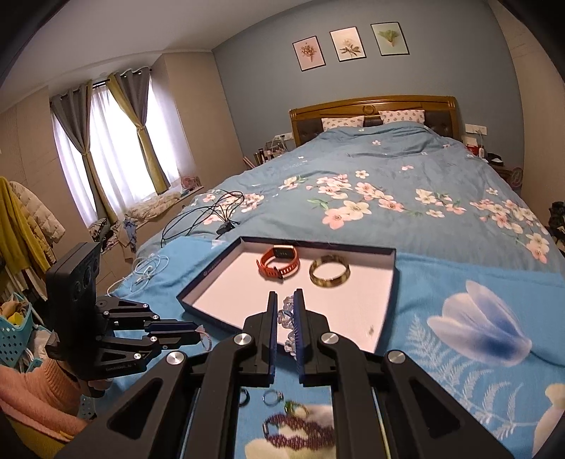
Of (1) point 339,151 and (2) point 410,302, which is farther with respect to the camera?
(1) point 339,151

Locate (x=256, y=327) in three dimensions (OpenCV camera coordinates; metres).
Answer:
(-0.012, 0.036, 0.090)

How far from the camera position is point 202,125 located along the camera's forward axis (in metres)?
2.31

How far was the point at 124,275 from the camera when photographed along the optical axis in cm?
173.0

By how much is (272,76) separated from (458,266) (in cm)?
274.4

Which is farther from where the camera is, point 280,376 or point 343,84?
point 343,84

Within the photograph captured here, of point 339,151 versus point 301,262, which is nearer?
point 301,262

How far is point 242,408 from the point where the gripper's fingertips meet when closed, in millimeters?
152

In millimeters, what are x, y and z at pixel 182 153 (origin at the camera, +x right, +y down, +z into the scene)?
(-1267, -1144, 2340)

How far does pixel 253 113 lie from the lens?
2.47 m

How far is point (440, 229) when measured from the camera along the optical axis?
45.5 cm

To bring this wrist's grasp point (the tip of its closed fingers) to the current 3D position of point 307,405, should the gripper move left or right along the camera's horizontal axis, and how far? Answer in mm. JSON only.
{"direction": "right", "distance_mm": 22}

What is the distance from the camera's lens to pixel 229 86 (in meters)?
2.36

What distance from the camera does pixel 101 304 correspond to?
188 millimetres

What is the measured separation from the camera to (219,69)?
2.23 m

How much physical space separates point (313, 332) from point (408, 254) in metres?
0.28

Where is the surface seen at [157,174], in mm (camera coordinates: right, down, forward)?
(-1538, -848, 2220)

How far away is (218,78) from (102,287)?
9.785 feet

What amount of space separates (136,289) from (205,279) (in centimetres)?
21.7

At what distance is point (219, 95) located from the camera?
239.4 cm

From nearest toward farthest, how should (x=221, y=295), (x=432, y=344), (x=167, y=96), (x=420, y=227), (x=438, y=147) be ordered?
(x=432, y=344) < (x=221, y=295) < (x=420, y=227) < (x=438, y=147) < (x=167, y=96)

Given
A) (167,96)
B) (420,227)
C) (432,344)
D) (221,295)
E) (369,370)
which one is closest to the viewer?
(369,370)

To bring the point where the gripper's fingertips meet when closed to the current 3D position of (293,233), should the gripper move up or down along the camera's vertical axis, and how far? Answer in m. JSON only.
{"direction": "up", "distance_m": 0.067}

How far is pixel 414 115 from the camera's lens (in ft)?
4.59

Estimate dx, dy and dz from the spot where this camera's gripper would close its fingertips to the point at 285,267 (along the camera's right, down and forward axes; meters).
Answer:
(0.002, -0.001, 0.211)

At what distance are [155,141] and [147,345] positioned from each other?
2.84m

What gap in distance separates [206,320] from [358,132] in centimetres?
191.6
